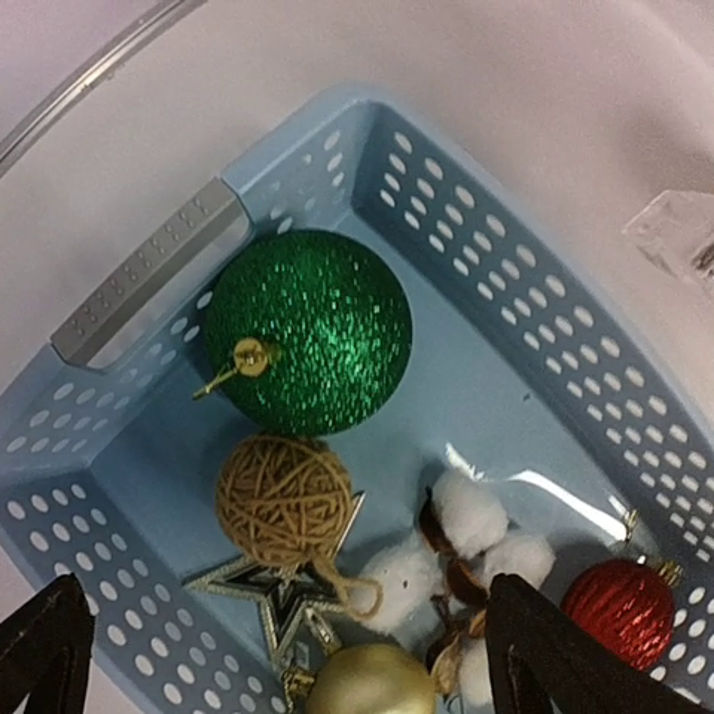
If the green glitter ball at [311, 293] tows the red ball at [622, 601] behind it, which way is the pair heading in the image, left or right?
left

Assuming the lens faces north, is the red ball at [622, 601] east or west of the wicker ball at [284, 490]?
east

